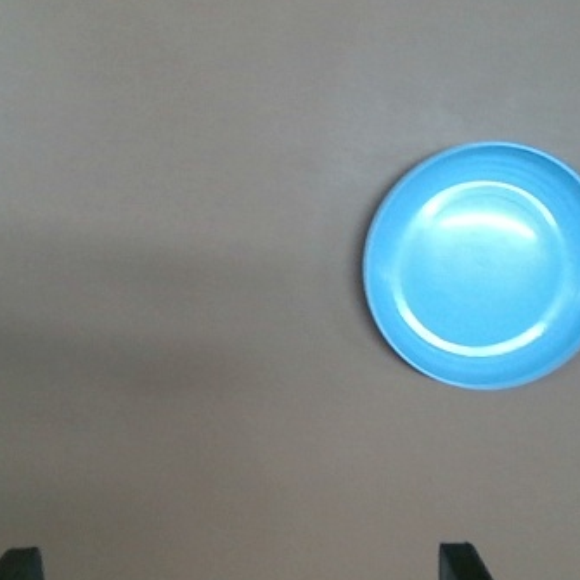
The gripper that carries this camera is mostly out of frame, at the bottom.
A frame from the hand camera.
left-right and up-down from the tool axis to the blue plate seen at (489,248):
Right 7.1 inches and up 2.6 inches.
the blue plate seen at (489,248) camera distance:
21.6 inches.
